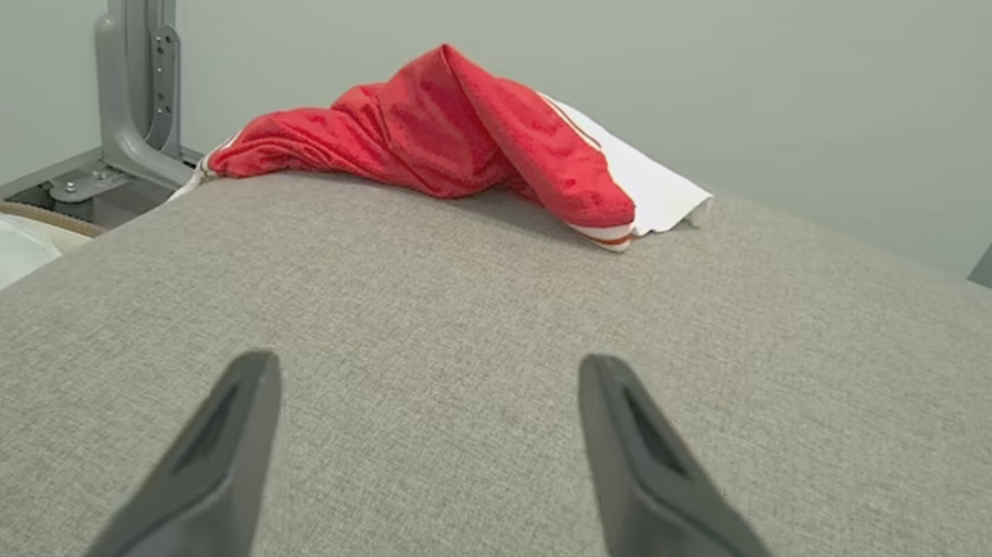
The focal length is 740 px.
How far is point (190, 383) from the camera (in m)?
0.27
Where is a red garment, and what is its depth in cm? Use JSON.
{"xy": [443, 130], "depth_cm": 37.7}
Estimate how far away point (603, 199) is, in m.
0.37
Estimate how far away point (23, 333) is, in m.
0.28
